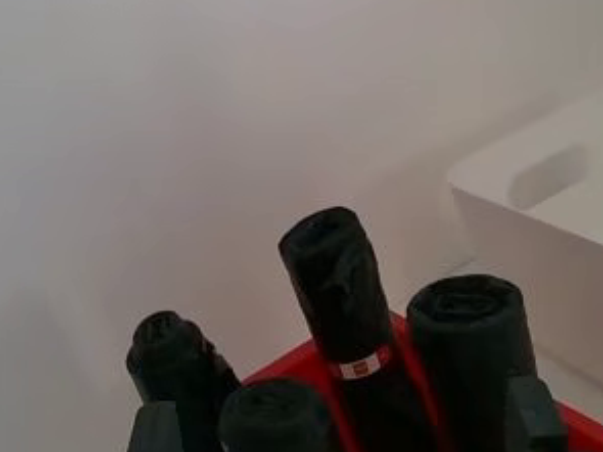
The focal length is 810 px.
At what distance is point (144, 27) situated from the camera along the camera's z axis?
0.494m

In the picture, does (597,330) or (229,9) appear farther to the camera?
(229,9)

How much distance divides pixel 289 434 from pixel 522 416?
0.125m

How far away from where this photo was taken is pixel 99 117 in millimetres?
496

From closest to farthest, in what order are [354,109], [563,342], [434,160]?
[563,342], [354,109], [434,160]

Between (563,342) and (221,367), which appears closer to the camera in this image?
(221,367)

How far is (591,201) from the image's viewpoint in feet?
2.011

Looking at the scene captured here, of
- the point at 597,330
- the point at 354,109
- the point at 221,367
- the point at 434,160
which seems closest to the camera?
the point at 221,367

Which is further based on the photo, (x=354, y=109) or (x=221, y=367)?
(x=354, y=109)

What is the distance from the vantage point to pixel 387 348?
42.9cm

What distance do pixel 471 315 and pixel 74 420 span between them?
0.324m

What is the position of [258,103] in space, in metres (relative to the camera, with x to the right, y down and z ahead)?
(-0.029, -0.084, 0.543)

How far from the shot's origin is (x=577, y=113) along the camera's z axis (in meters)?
0.592

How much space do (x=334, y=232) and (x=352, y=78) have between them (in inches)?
7.77

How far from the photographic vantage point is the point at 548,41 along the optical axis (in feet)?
2.123

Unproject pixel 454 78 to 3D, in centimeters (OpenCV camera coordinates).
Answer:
(11.8, -11.4, 61.4)

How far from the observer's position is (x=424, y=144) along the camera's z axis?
616mm

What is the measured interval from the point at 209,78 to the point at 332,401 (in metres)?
0.217

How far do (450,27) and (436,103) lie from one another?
0.191 feet

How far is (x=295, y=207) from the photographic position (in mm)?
577

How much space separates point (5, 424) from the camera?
517 millimetres

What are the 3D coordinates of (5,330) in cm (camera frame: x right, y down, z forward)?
(-18.1, 6.3, 50.2)

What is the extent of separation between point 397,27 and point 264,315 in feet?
0.755
